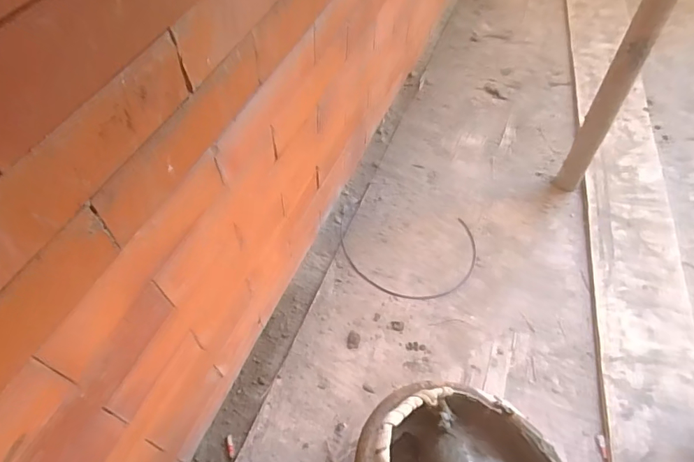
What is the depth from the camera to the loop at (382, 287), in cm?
85.3
